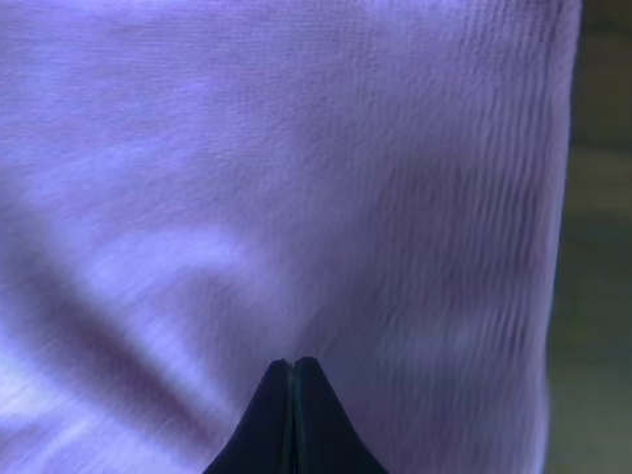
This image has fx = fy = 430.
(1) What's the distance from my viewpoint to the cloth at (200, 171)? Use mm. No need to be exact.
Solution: 110 millimetres.
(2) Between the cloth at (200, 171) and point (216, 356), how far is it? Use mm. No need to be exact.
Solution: 49 millimetres.
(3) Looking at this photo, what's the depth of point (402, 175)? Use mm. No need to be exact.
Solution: 107 millimetres.
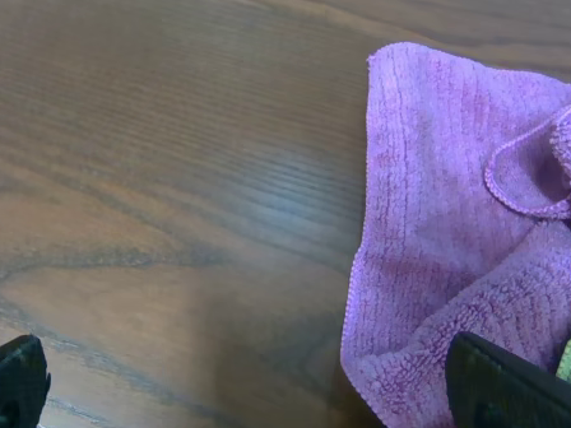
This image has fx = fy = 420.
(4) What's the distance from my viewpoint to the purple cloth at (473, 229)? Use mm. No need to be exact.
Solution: 215 millimetres.
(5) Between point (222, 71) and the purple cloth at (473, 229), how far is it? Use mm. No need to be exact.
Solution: 164 millimetres.
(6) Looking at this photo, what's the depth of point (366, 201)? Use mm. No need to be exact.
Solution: 216 millimetres.
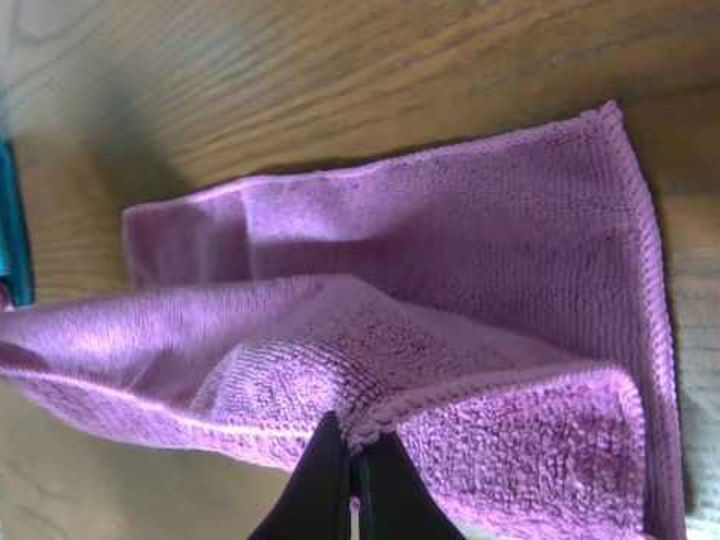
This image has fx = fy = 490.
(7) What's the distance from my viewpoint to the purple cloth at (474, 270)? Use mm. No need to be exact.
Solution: 159 millimetres.
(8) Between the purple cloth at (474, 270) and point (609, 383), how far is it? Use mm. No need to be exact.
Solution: 50 millimetres.
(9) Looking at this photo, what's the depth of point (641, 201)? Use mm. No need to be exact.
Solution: 127 millimetres.
